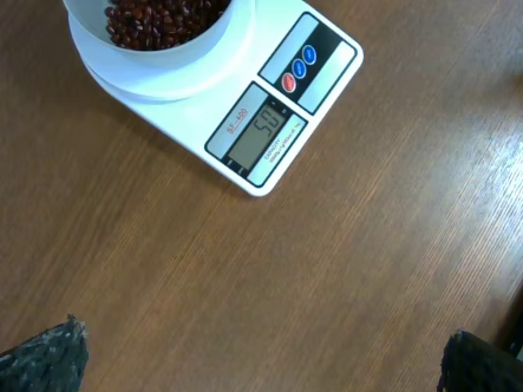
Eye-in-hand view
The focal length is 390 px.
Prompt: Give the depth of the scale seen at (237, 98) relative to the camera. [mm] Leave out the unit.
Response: 303

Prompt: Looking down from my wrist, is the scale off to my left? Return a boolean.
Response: true

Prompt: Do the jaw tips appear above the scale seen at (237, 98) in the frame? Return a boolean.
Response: false

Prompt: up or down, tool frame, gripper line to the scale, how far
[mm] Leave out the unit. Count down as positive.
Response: -20

